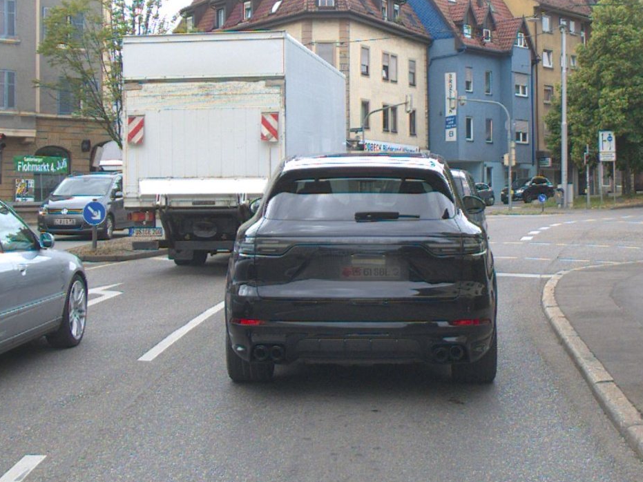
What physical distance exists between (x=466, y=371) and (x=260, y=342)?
152 cm

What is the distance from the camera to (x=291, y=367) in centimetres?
763

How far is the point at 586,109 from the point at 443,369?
192 ft

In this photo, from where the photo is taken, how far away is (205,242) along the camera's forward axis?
56.4 ft

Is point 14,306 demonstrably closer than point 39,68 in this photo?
Yes

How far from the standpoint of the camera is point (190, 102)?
16.6 m

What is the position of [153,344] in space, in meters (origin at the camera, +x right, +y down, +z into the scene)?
(-1.51, 0.88, 10.11)

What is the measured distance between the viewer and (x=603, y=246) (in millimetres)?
23622

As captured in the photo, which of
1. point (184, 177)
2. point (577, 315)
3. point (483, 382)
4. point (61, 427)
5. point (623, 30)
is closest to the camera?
point (61, 427)

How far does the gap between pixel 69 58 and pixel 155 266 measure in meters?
38.5

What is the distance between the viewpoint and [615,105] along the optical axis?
61249mm

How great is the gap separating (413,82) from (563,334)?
66.3 meters

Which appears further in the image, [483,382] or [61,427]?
[483,382]

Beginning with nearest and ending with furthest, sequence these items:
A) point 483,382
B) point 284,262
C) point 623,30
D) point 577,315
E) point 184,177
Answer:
point 284,262 → point 483,382 → point 577,315 → point 184,177 → point 623,30

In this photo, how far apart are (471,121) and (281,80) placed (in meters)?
62.6

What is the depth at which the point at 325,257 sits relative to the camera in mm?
7311

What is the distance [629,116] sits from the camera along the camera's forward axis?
62.2m

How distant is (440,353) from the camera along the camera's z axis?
7691 millimetres

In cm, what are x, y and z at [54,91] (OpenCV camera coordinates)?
(-1316, -701, 5482)

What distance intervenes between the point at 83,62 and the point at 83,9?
21.6 feet

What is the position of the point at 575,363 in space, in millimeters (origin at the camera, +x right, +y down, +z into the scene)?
(2023, 930, 8921)

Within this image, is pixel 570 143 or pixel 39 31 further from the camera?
pixel 570 143

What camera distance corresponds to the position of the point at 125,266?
18.9 metres
